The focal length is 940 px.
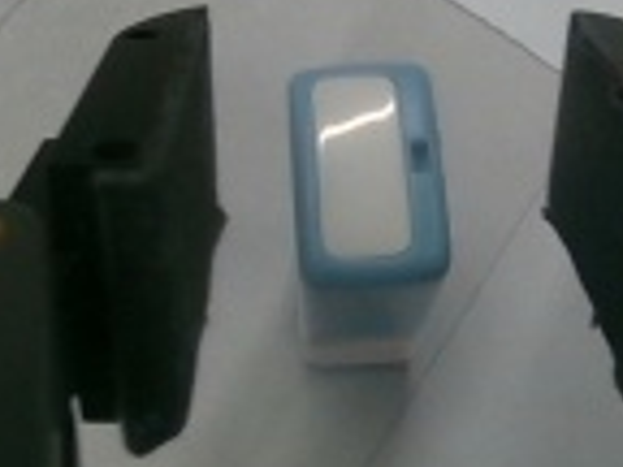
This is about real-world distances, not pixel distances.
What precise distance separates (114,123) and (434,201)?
0.100 feet

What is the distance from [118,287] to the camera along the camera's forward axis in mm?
82

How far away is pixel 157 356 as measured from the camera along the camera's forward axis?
0.085m

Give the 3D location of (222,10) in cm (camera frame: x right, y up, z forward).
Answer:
(-1.5, 3.9, 15.9)

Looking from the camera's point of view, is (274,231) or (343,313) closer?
(343,313)

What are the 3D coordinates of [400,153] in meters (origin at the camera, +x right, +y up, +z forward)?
(0.008, 0.008, 0.088)

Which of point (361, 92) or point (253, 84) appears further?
point (253, 84)

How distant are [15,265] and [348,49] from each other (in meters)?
0.094

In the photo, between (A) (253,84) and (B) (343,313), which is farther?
(A) (253,84)

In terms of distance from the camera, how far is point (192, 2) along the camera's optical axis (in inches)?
6.30

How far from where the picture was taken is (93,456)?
0.459 ft

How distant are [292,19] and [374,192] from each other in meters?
0.079

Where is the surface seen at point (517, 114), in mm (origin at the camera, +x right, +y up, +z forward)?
(34, 20, 152)

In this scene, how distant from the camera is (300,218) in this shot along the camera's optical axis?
88mm

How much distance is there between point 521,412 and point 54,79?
3.64 inches

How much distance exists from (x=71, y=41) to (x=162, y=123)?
3.20 inches

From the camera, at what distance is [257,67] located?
0.513ft

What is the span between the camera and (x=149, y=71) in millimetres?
95

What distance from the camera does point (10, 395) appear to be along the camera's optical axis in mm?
62

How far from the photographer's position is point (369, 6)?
15.9 centimetres

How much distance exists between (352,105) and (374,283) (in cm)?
1.7
